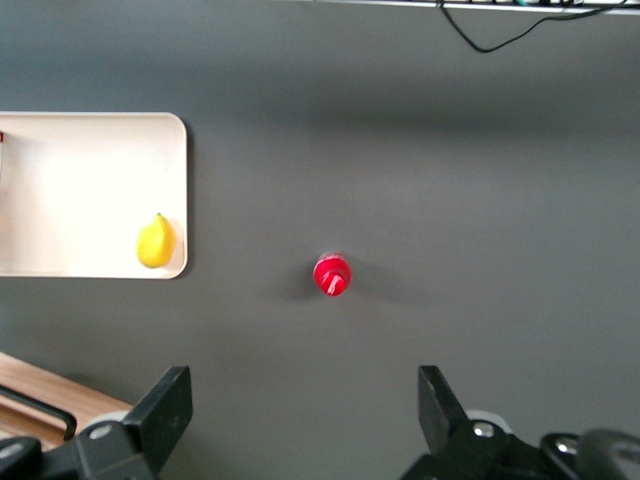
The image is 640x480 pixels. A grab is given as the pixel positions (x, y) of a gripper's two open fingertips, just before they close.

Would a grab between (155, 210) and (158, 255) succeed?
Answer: No

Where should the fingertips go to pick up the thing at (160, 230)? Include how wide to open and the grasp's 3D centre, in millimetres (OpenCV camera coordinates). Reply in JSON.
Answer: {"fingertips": [[133, 241], [184, 249]], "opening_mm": 83, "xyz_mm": [-268, 7, 622]}

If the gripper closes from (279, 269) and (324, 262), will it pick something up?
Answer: No

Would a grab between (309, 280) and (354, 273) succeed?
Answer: Yes

